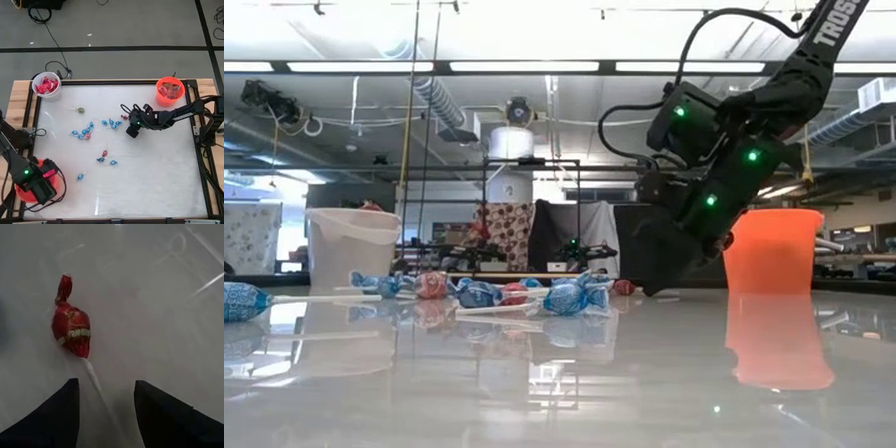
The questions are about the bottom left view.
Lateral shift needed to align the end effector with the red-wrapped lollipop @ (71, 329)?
Left 0.7 inches
